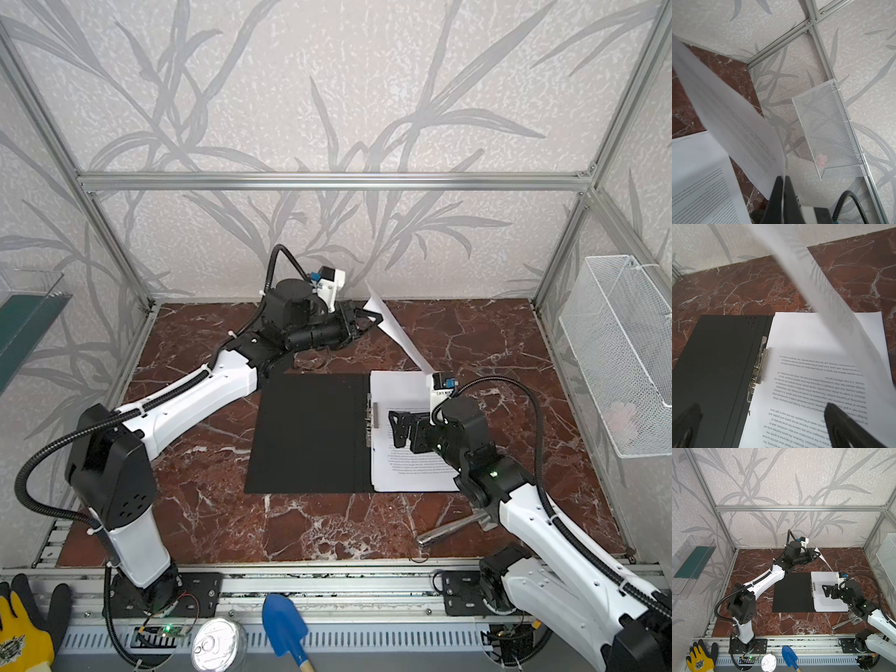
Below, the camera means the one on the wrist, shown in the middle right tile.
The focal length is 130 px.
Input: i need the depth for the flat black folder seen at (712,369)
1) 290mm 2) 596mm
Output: 1)
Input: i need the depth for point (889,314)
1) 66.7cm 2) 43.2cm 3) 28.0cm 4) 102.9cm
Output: 3)
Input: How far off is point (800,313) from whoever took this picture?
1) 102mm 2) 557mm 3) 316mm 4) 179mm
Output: 3)
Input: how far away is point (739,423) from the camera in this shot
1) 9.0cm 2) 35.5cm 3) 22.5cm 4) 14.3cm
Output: 3)
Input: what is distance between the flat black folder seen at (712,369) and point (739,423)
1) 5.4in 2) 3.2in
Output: 1)
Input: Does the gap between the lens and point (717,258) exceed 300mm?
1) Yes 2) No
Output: 1)
